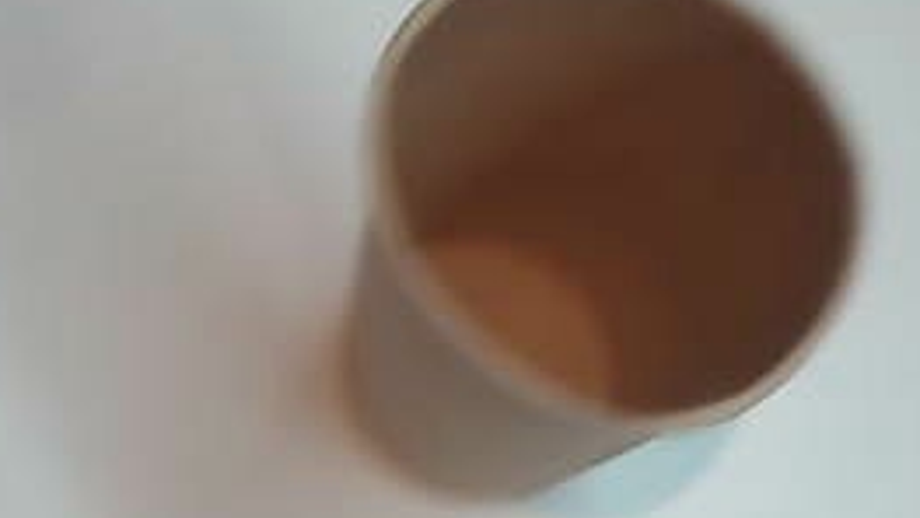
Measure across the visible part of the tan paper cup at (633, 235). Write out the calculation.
Real size ≈ 7.1 cm
Edge pixels: (367, 205), (854, 261)
Size in the image = √((854 - 367)² + (261 - 205)²) = 490 px
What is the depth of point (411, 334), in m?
0.233
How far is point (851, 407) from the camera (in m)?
0.324
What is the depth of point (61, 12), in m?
0.311
